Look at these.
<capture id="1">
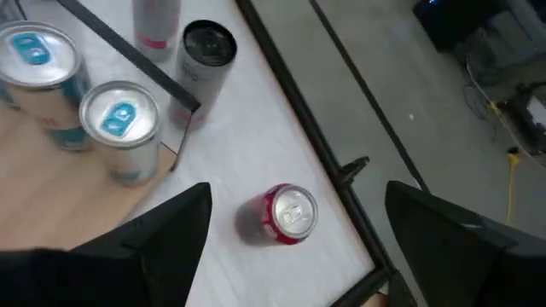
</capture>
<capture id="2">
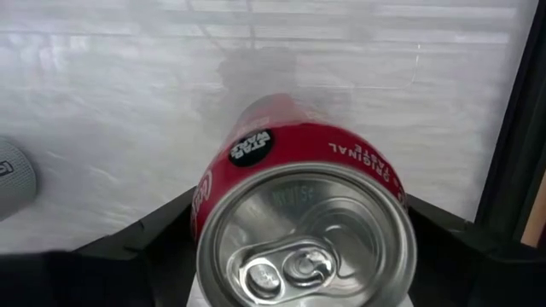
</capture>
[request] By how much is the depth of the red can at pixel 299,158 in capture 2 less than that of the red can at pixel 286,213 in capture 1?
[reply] 0.21 meters
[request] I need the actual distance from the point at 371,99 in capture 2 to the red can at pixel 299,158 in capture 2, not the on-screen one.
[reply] about 0.13 meters
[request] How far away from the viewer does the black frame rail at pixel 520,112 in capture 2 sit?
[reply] about 0.17 meters
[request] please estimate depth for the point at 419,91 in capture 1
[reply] about 2.22 meters
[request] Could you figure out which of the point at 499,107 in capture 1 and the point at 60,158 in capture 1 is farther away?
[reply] the point at 499,107 in capture 1
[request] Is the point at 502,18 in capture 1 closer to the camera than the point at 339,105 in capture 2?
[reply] no
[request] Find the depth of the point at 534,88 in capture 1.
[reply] about 2.72 meters
